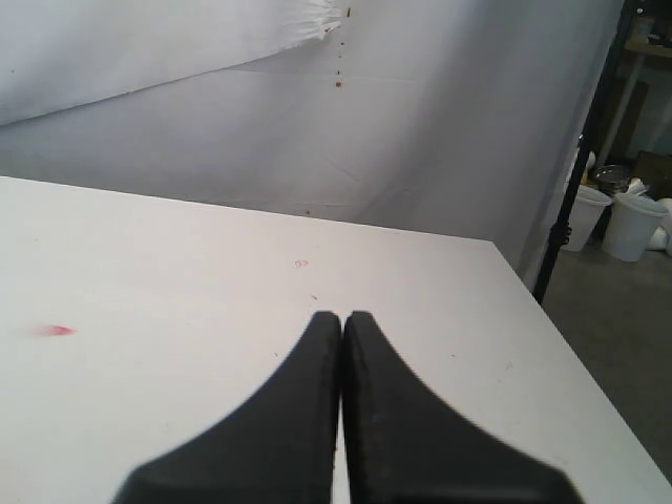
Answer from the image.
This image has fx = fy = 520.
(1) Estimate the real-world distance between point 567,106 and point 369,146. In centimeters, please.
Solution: approximately 37.3 cm
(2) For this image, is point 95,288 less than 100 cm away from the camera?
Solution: yes
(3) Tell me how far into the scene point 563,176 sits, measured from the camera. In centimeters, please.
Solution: approximately 103.0 cm
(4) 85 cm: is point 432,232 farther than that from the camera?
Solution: yes
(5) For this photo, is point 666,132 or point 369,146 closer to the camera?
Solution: point 369,146
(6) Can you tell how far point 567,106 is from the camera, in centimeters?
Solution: approximately 96.5 cm
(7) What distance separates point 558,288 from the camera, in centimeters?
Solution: approximately 209.1 cm
